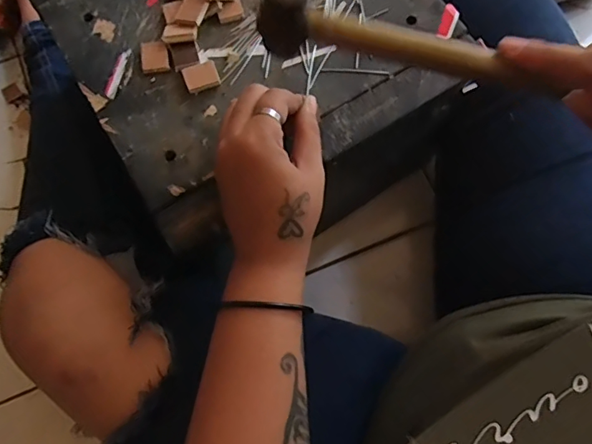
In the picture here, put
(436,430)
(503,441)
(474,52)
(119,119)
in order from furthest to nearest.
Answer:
(119,119)
(474,52)
(436,430)
(503,441)

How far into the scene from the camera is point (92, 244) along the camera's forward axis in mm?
402

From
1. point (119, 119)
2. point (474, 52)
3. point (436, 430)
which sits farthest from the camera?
point (119, 119)

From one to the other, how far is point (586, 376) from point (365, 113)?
237mm

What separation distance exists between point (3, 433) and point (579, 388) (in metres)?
0.553

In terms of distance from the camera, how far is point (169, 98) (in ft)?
1.217

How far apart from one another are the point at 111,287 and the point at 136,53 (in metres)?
0.184

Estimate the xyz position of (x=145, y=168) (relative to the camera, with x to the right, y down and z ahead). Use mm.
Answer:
(-110, -39, 356)

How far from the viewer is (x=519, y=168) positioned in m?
0.402

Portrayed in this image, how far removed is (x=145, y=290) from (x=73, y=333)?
2.41 inches

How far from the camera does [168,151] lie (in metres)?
0.359

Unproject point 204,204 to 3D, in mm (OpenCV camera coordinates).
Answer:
(-65, -13, 347)

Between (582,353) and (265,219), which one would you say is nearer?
(582,353)

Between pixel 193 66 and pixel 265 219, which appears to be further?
pixel 193 66

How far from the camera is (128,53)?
382mm

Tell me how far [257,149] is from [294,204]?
0.039m

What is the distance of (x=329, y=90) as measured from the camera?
14.52 inches

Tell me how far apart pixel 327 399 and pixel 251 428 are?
0.312 ft

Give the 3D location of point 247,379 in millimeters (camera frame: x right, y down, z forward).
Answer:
(-27, 89, 274)

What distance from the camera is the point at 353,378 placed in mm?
357

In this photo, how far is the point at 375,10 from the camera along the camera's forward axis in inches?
15.14

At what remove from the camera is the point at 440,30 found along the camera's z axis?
0.377 m
